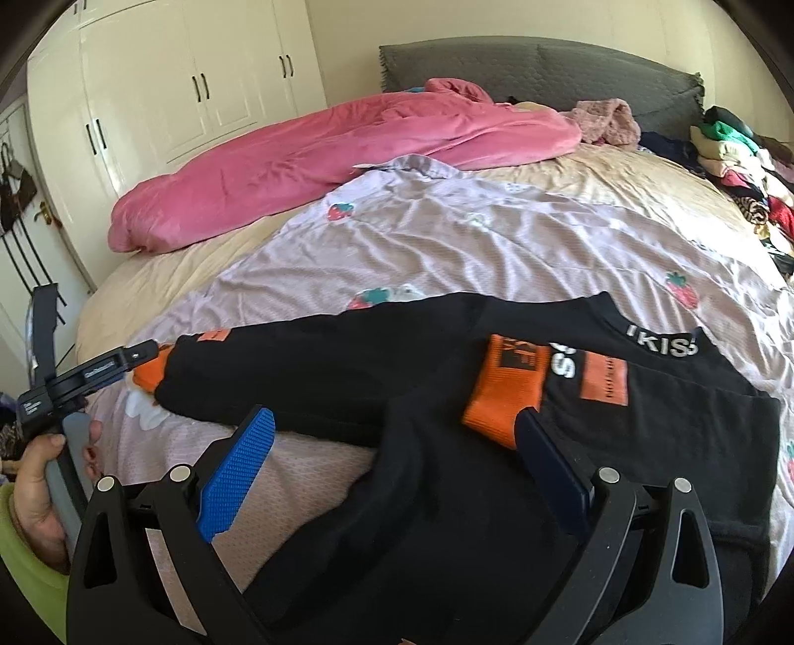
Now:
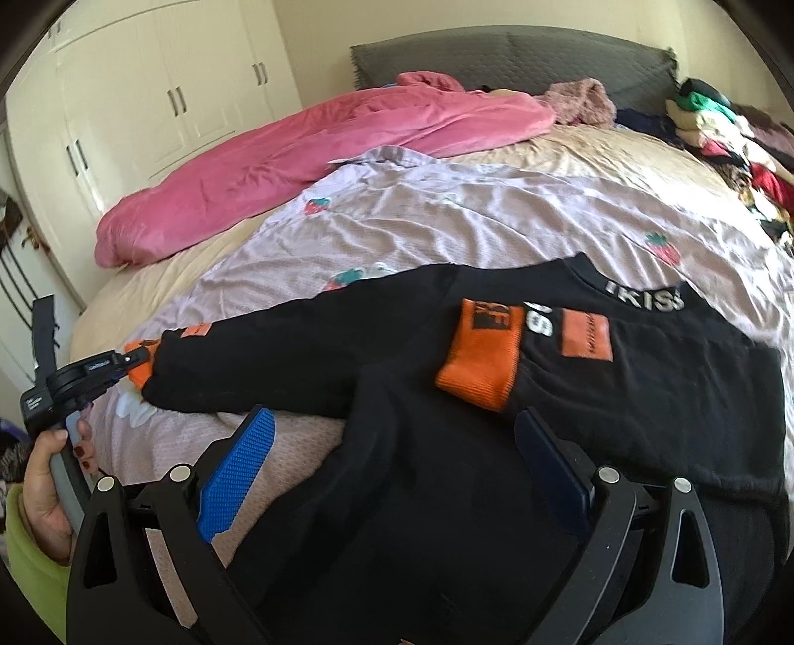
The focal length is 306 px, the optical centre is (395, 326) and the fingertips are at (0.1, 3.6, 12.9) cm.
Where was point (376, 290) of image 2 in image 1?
[404, 315]
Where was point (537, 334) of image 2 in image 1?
[560, 376]
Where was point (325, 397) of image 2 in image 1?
[349, 423]
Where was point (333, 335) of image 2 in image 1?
[358, 359]
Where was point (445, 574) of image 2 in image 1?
[459, 597]
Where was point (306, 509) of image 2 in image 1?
[331, 536]
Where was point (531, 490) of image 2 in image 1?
[542, 525]
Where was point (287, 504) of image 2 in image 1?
[312, 531]
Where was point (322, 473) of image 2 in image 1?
[349, 503]
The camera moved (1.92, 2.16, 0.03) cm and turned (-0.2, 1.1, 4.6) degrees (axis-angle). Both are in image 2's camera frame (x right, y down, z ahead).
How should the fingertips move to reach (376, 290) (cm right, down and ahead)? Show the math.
Match in image 1: (404, 315)
Lens distortion: small
With the camera's turn undone = (404, 315) rotated by (0.2, -1.1, -4.6) degrees = (397, 313)
Disparity in y = 313 - 290 = 23 px
Pixels from centre = 313 - 326 = -13 px
Depth = (focal length * move down - pixels from centre * move ahead) / disparity = (306 * 2.16 - (-13) * 0.03) / 23 = (660.96 - (-0.39)) / 23 = 661.35 / 23 = 28.8 cm
Right of the camera = (x - centre x) * depth / focal length = (376 - 395) * 28.8 / 306 = -1.8 cm
Down from the camera = (y - centre y) * depth / focal length = (290 - 326) * 28.8 / 306 = -3.4 cm
Offset = (right, down, depth) - fingertips = (-1.8, -3.4, 28.8) - (0.1, 3.6, 12.9) = (-1.9, -7.0, 15.9) cm
Between the fingers? no
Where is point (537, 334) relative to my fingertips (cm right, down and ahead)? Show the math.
Match in image 1: (560, 376)
Lens distortion: too large to triangulate
Depth: about 21.1 cm
Right of the camera: about 10.7 cm
Down from the camera: about 0.6 cm
Offset = (right, down, depth) - fingertips = (10.7, 0.6, 21.1) - (0.1, 3.6, 12.9) = (10.6, -3.0, 8.2) cm
Between the fingers? no
